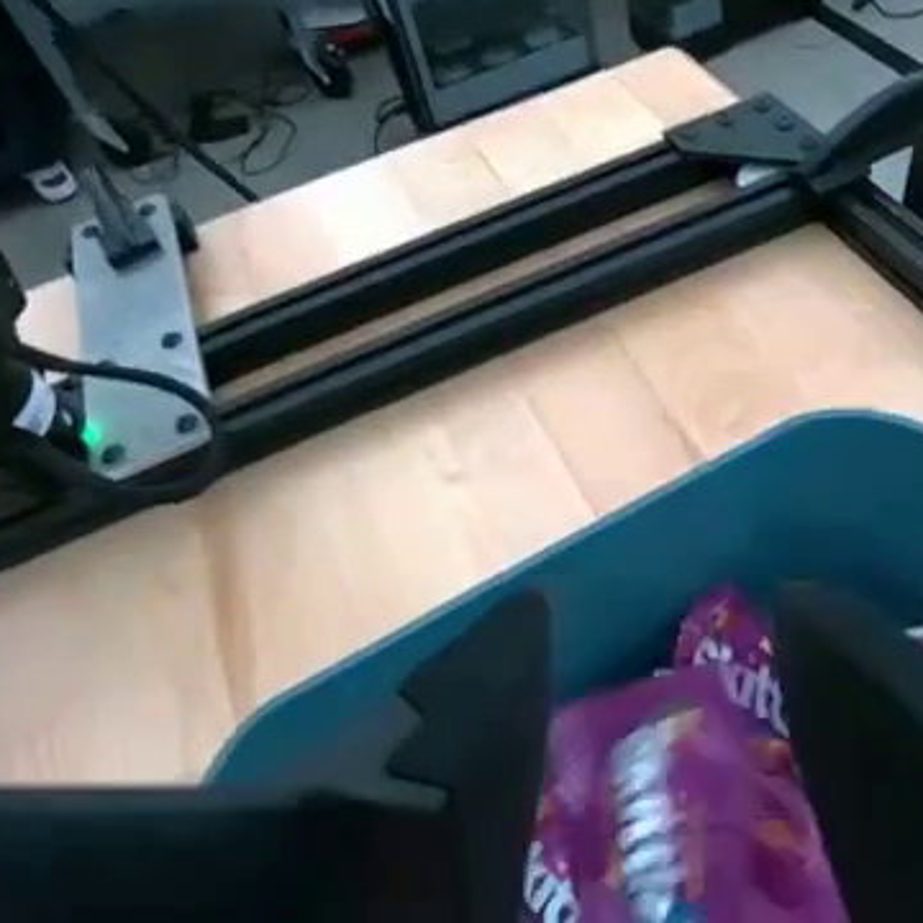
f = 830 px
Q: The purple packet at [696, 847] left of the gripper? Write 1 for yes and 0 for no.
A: 0
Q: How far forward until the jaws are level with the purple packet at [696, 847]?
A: 0.056 m
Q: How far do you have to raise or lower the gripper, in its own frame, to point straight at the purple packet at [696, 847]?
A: down 0.098 m
